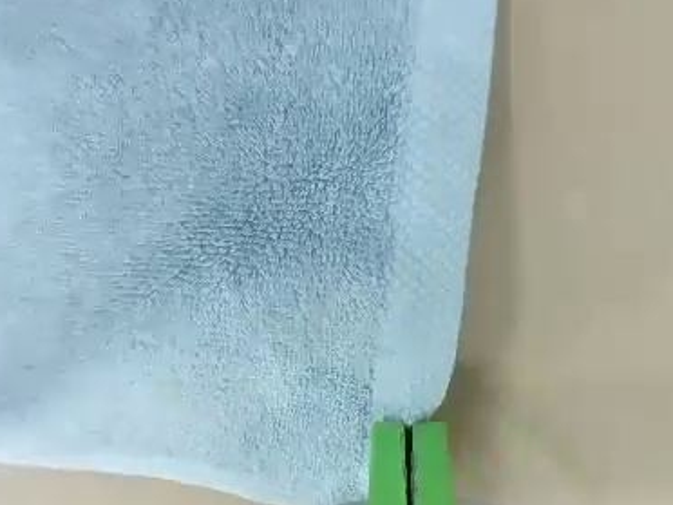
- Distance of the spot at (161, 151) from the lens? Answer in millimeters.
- The spot at (161, 151) is at a depth of 160 mm.
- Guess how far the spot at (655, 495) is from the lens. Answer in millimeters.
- The depth of the spot at (655, 495) is 168 mm.
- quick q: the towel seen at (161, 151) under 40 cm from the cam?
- yes
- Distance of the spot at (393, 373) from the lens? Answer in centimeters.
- Along the camera's viewing axis, the spot at (393, 373) is 16.7 cm out.
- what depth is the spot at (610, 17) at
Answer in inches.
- Measured from the camera, the spot at (610, 17) is 5.5 in away.
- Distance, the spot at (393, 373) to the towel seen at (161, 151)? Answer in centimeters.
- Measured point to point, the spot at (393, 373) and the towel seen at (161, 151) are 8.2 cm apart.
